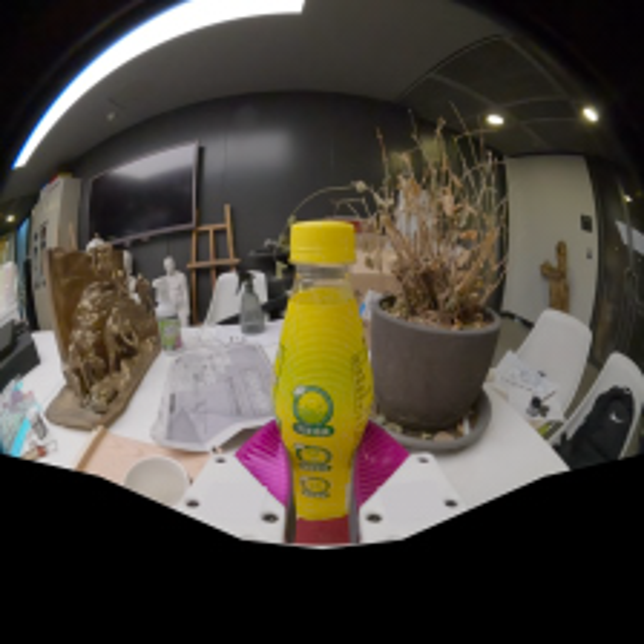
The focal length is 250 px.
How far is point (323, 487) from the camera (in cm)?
11.9
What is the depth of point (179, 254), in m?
2.101
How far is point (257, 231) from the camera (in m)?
2.170
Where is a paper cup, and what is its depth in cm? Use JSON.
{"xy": [162, 478], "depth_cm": 19.5}
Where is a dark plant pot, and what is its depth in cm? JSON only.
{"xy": [426, 378], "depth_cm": 32.0}
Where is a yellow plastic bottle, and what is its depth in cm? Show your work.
Position in the image: (323, 395)
Endpoints: (277, 370), (369, 370)
Apparent size = 369 - 277 = 92 px
Physical size ≈ 4.0 cm
Distance = focal length × physical size / apparent size = 250 × 4.0 / 92 = 10.9 cm
